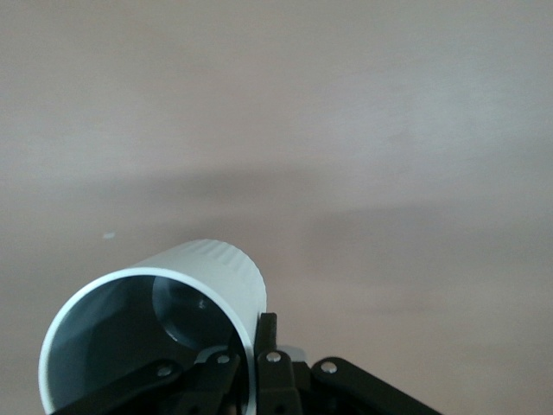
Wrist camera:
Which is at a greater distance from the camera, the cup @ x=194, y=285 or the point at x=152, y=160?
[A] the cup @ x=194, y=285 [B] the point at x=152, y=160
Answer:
[B]
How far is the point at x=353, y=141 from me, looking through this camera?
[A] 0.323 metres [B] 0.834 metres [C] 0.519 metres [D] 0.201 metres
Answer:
[A]
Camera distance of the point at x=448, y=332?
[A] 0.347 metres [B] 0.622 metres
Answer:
[A]
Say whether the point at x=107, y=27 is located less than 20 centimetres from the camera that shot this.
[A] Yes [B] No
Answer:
[B]
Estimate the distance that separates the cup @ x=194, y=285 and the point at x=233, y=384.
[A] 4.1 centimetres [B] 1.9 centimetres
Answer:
[A]
